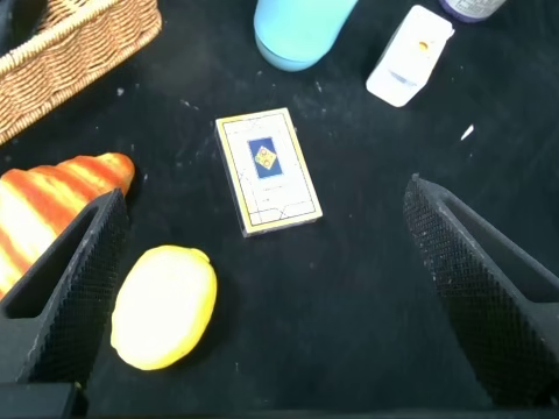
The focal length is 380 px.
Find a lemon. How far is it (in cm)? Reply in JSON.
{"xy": [165, 300], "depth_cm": 22.0}
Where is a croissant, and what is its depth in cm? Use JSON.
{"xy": [44, 193], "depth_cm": 23.7}
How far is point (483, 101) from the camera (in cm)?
37.0
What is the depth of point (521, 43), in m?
0.40
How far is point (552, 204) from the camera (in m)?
0.34
